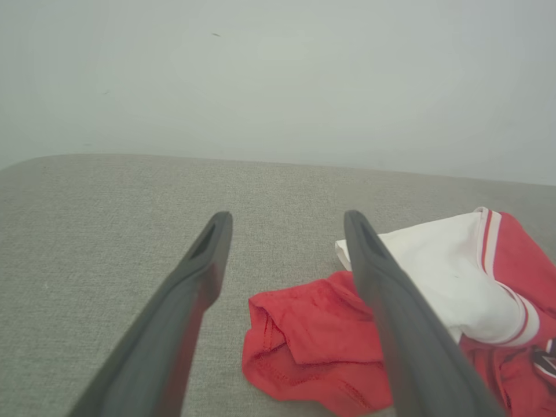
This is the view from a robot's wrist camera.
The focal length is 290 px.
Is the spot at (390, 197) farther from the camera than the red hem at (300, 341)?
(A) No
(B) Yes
(B) Yes

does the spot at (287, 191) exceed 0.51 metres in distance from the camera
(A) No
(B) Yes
(A) No

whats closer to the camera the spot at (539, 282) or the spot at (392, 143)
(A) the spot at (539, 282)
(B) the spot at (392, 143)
(A) the spot at (539, 282)

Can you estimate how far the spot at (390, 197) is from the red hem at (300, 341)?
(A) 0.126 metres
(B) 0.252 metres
(B) 0.252 metres

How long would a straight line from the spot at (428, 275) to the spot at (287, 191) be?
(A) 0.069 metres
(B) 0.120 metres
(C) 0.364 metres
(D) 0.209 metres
(D) 0.209 metres

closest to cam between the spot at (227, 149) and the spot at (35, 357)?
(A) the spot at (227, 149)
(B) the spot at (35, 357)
(B) the spot at (35, 357)

